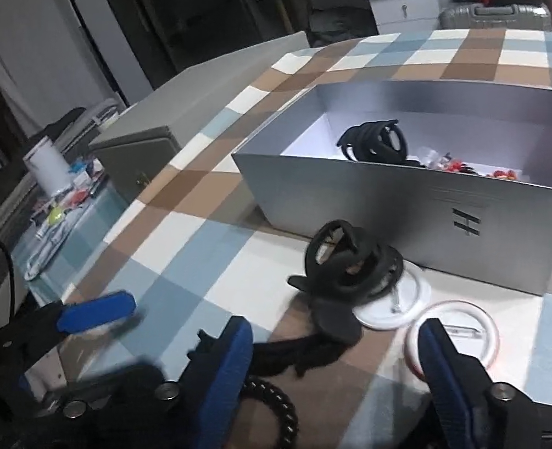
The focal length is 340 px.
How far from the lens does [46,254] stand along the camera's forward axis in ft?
2.336

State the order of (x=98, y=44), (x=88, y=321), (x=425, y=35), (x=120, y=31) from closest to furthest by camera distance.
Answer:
(x=88, y=321), (x=425, y=35), (x=120, y=31), (x=98, y=44)

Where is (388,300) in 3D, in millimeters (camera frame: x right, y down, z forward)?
(55, 38, 158)

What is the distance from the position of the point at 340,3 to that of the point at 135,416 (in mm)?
2294

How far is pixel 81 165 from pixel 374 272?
3.853 feet

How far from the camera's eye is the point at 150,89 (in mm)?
2680

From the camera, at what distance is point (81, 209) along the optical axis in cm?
80.8

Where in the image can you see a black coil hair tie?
(257, 432)

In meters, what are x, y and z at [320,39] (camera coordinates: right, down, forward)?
(0.220, -1.090, 1.770)

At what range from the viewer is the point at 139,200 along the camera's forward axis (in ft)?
1.276

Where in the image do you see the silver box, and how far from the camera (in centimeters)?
(438,207), 12.9 centimeters

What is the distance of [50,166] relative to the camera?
3.267 feet

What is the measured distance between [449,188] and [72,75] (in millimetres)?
3483

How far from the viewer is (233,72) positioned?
1.693ft

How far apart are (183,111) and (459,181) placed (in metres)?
0.414

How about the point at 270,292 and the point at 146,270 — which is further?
the point at 146,270

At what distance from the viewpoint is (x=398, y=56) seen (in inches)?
16.80

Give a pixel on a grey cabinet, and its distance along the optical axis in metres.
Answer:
[152, 141], 0.481 metres

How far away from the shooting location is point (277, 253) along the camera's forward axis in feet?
0.730

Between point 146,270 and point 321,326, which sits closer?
point 321,326

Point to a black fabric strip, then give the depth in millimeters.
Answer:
(306, 355), 149 millimeters
